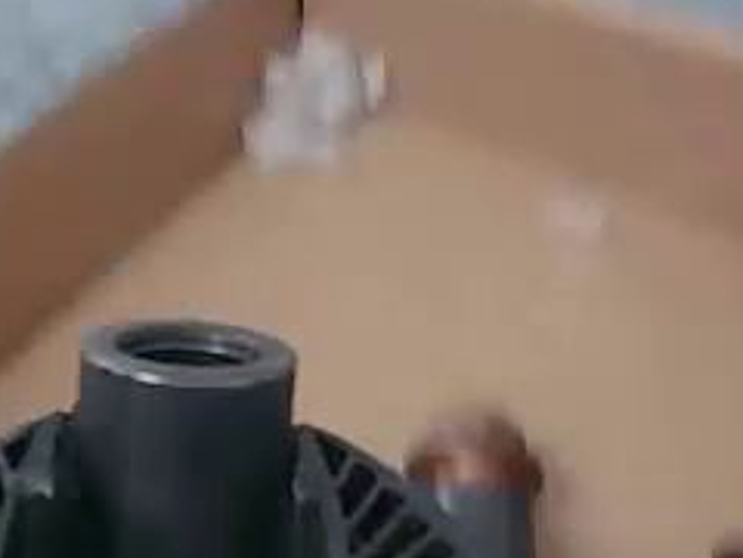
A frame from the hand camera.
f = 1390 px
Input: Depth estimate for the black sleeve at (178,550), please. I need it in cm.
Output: 11.0 centimeters
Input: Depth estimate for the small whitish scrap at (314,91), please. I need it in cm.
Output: 28.4 centimeters
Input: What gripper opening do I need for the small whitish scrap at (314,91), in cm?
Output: 2.2 centimeters
